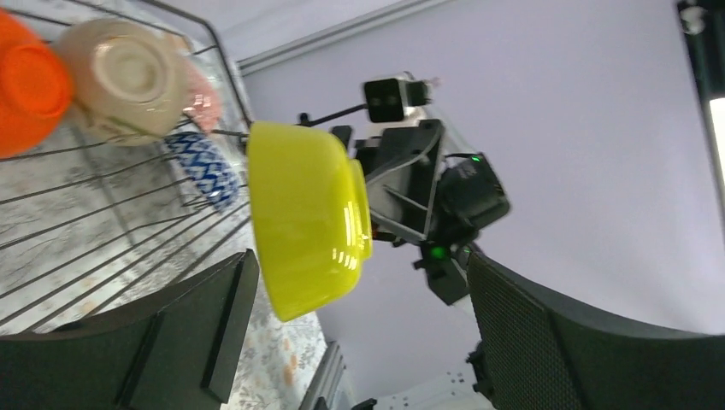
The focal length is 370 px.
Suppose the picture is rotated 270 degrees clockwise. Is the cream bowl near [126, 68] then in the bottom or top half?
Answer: bottom
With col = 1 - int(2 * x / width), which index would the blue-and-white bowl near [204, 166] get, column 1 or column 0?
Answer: column 1
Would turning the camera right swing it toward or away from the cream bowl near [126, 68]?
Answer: away from
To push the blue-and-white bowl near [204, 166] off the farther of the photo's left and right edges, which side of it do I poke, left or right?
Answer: left
